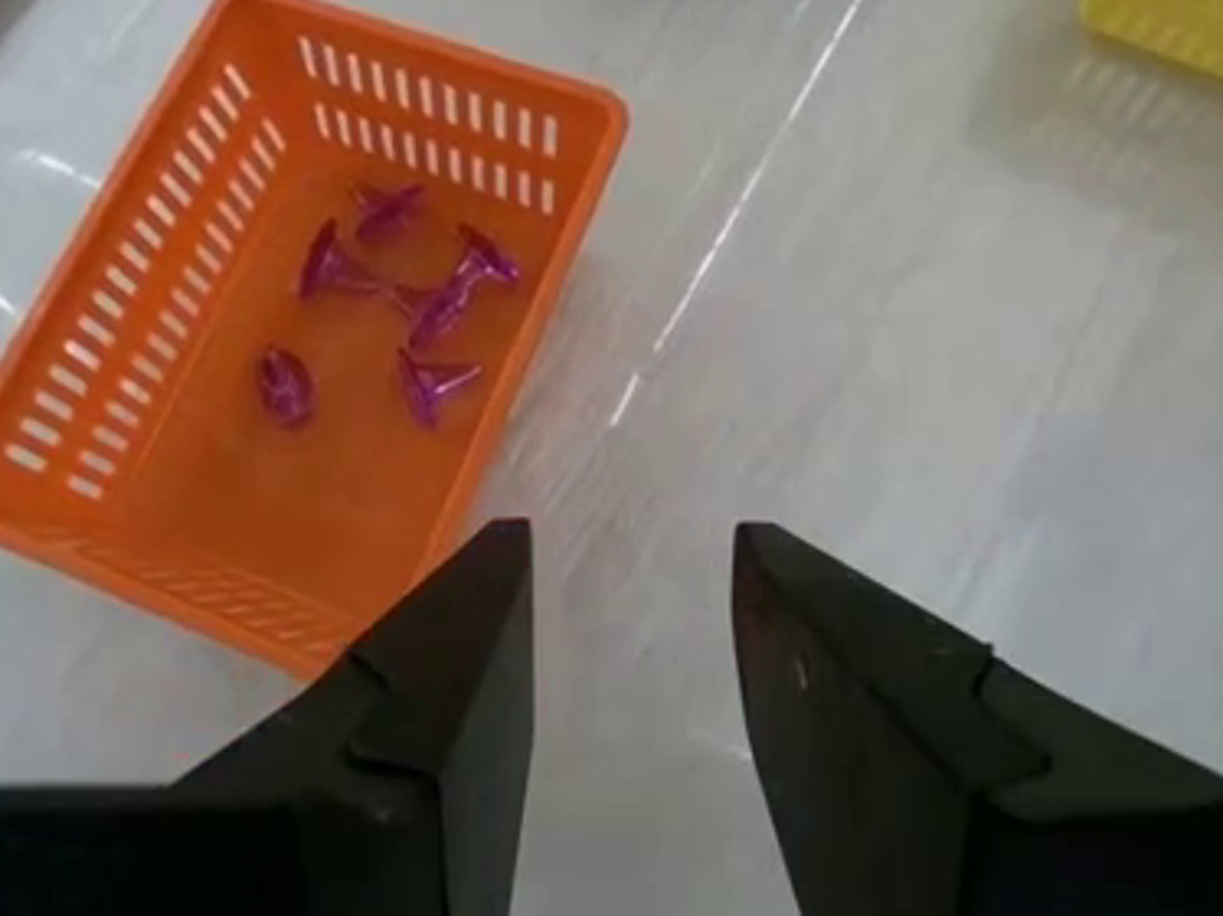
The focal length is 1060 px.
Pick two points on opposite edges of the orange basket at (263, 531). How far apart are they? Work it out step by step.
Real span: about 15.1 cm
Opposite edges: (152, 611), (405, 29)
Span in the image = sqrt((405 - 152)^2 + (611 - 29)^2) = 635 px
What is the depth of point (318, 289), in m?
0.304
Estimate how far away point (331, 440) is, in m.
0.290
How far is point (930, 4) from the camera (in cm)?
32.8
